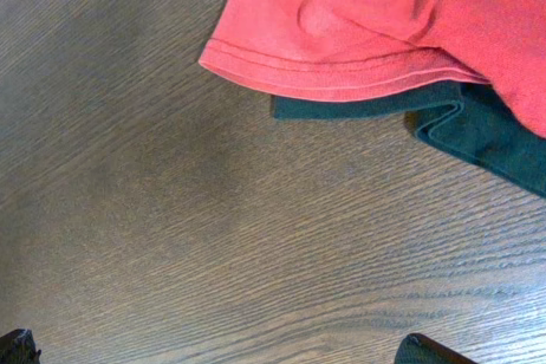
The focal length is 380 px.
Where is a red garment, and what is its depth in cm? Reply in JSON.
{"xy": [284, 49], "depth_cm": 21.6}
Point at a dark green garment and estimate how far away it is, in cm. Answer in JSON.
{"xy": [465, 124], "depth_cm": 18.7}
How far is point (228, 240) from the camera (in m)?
0.242
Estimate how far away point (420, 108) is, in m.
0.188
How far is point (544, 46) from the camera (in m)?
0.160
